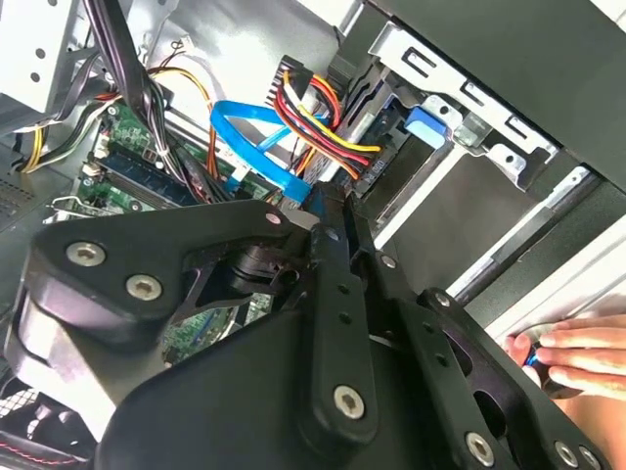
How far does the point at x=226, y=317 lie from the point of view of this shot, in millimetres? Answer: 341 mm.
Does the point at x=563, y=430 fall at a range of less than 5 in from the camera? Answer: Yes
